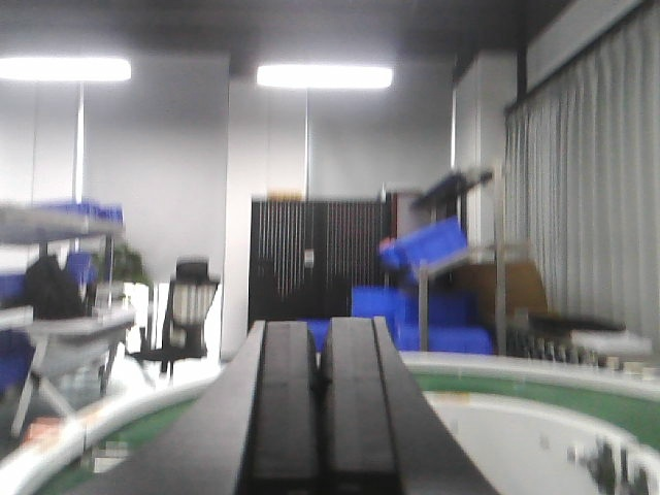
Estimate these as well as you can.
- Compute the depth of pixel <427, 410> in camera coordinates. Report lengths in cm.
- About 8.8 centimetres.
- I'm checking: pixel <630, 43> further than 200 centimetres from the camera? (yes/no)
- Yes.
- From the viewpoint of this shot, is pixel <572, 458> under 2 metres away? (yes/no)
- Yes.
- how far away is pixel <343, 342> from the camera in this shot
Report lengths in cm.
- About 10.3 centimetres.
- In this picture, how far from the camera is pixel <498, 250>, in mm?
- About 2596 millimetres.
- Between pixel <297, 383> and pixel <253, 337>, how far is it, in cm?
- About 2.7 centimetres.
